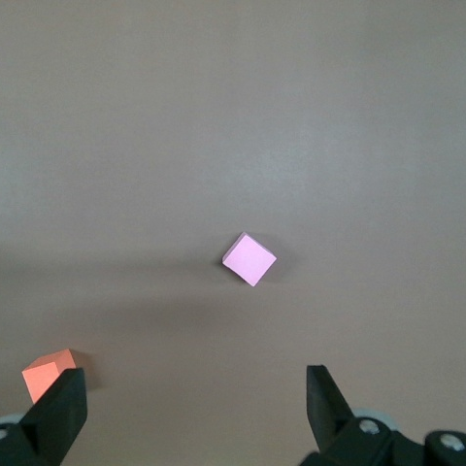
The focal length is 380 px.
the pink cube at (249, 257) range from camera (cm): 59.2
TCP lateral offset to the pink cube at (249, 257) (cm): right: 5.8
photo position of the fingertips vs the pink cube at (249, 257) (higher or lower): lower
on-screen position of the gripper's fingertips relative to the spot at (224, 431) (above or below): above
